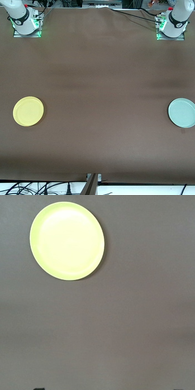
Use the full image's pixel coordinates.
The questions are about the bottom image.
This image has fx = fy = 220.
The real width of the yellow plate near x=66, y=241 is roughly 18.7 centimeters.
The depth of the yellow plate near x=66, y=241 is 54.7 centimeters.
